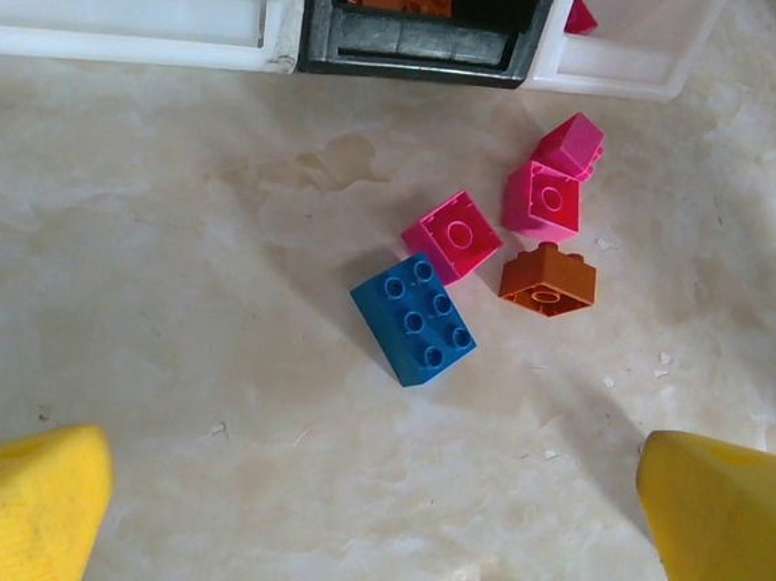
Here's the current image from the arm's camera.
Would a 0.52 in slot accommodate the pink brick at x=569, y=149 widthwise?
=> no
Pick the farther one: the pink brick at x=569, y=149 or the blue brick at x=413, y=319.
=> Probably the pink brick.
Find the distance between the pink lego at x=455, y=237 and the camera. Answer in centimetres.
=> 23.8 cm or so.
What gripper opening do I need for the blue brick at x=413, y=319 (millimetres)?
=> It measures about 35 mm.
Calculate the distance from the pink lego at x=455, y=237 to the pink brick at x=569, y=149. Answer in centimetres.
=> That's roughly 8.4 cm.
